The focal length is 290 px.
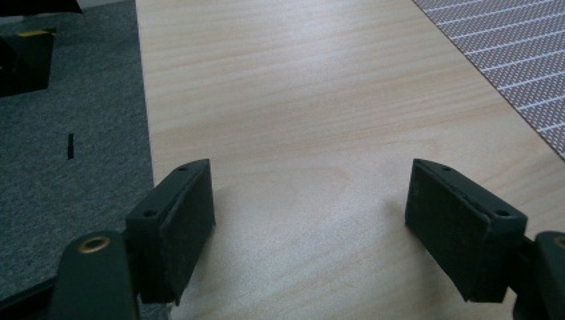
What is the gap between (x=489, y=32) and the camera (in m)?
0.16

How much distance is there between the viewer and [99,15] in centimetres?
125.1

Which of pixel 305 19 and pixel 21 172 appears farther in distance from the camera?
pixel 21 172

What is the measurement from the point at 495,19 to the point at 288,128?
14.2 cm

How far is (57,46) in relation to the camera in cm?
115.4

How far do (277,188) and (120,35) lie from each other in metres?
1.37

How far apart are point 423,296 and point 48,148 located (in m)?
1.14

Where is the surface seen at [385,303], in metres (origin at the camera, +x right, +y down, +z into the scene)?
(0.033, 0.045, 0.091)

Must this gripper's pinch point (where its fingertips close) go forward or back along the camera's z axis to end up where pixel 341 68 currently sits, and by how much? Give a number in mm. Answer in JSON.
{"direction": "forward", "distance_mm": 30}

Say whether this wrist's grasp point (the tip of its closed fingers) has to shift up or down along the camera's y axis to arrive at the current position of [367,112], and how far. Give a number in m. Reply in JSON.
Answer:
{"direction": "up", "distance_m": 0.029}

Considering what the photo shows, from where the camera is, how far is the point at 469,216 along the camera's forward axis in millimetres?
64

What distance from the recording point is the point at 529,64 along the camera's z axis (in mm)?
145

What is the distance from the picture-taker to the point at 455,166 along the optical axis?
116mm

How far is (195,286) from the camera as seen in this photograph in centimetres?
9.4

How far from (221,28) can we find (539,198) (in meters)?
0.17

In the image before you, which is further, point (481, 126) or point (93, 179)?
point (93, 179)

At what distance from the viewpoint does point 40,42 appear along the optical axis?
116.5 cm

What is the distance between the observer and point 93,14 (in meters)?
1.25

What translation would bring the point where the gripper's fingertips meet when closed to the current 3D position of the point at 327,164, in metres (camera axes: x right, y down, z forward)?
(0.008, -0.006, 0.003)

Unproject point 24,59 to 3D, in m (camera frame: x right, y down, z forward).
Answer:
(-1.004, -0.392, 1.118)

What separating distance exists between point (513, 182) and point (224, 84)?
0.13 meters

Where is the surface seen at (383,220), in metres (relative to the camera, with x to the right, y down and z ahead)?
(0.036, 0.022, 0.105)

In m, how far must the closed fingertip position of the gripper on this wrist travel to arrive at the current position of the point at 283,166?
0.01

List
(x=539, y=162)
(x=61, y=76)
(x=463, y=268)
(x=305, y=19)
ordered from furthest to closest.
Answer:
(x=61, y=76), (x=305, y=19), (x=539, y=162), (x=463, y=268)

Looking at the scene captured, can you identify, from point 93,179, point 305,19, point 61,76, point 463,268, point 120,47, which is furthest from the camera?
point 120,47

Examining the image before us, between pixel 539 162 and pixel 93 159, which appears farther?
pixel 93 159

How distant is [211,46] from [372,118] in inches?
3.58
